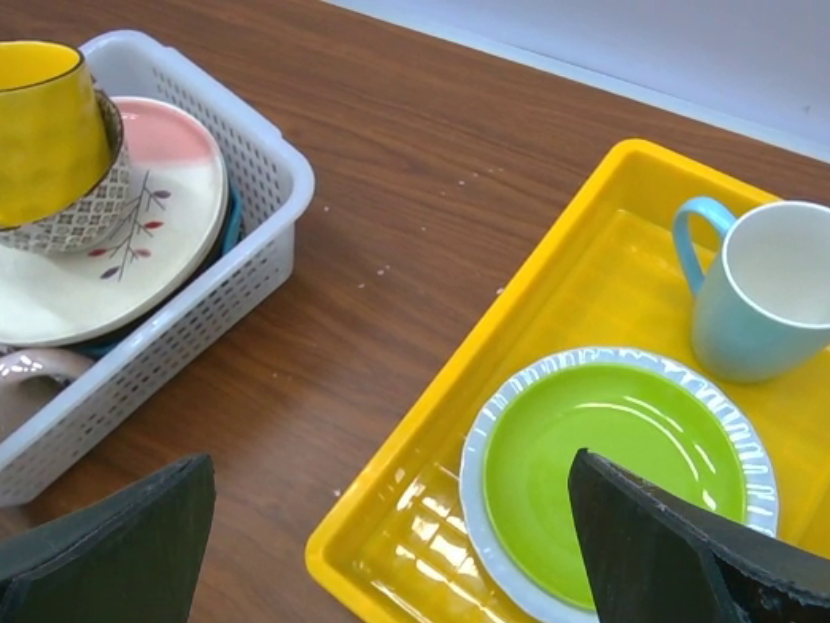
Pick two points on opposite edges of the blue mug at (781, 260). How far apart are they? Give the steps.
True size ≈ 9.5 cm
Opposite edges: (771, 203), (800, 365)
Size in pixels = sqrt((800 - 771)^2 + (365 - 203)^2) = 165 px
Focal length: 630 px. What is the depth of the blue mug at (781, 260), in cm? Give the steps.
Distance from the camera = focal length * true size / size in pixels = 630 * 9.5 / 165 = 36.3 cm
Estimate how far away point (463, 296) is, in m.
0.48
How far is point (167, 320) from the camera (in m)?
0.38
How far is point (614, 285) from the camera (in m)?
0.46
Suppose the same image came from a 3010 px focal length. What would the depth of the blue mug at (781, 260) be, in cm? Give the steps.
Distance from the camera = focal length * true size / size in pixels = 3010 * 9.5 / 165 = 173.3 cm
